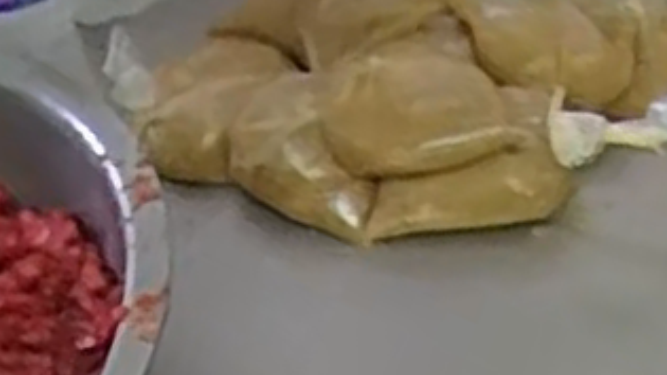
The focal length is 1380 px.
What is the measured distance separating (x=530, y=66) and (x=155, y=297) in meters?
0.299

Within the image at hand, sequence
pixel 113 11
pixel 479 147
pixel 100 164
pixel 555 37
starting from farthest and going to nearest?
pixel 113 11, pixel 555 37, pixel 479 147, pixel 100 164

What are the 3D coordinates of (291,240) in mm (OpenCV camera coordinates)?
(-24, 30, 783)

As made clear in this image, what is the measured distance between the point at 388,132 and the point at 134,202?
6.80 inches

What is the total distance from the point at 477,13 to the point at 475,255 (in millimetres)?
160

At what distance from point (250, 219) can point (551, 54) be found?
7.77 inches

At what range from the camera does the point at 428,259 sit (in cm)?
76.3

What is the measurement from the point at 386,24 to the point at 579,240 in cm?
17.9

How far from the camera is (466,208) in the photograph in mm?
751

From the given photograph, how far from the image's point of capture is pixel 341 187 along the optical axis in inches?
30.12

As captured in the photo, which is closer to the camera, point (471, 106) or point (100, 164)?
point (100, 164)

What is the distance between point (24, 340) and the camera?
67.6 cm

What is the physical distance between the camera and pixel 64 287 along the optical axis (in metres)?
0.693

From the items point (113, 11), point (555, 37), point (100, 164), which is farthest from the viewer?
point (113, 11)

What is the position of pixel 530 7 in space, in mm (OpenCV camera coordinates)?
(120, -110, 842)

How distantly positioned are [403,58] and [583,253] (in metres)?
0.156

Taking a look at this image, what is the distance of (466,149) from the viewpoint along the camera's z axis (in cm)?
74.1

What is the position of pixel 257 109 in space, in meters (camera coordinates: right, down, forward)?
(-0.043, -0.045, 0.800)

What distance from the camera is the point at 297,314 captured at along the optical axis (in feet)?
2.485

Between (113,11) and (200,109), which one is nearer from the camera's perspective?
(200,109)

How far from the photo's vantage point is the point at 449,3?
2.738 ft

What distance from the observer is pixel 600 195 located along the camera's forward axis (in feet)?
2.443

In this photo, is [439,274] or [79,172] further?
[439,274]
